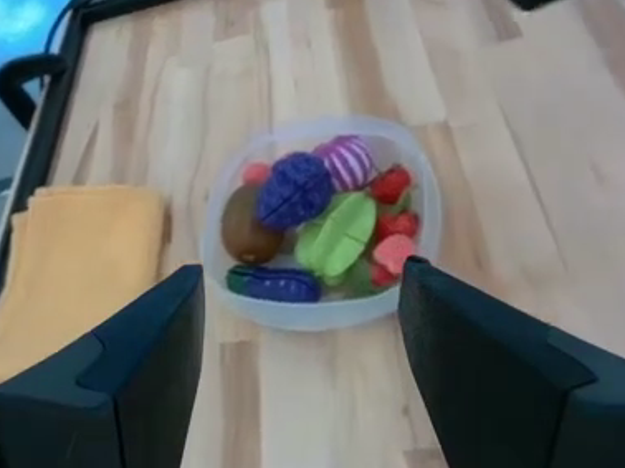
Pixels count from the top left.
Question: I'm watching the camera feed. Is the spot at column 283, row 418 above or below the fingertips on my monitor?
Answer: below

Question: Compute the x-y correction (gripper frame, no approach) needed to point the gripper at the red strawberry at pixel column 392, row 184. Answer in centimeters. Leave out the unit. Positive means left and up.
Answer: -9.8, -7.7

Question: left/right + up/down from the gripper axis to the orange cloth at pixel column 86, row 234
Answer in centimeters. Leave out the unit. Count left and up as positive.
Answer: 15.2, -13.8

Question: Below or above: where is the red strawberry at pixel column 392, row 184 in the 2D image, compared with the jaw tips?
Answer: above

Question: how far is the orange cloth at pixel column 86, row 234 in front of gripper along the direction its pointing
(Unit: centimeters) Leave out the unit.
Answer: 33.0

